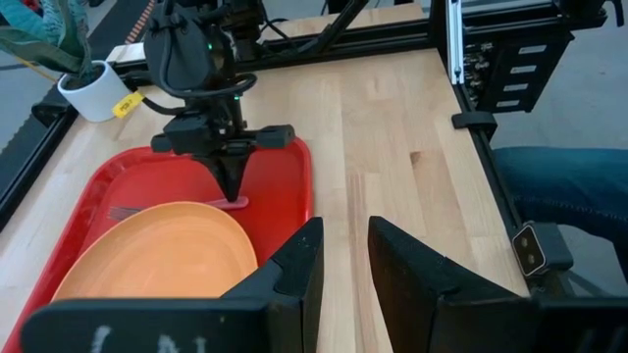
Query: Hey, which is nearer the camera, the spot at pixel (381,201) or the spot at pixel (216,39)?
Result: spot at pixel (216,39)
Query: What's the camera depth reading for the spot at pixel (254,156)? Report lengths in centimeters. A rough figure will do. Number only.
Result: 50
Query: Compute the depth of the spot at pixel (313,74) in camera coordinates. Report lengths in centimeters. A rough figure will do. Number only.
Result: 60
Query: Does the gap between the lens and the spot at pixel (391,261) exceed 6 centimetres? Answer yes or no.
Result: Yes.
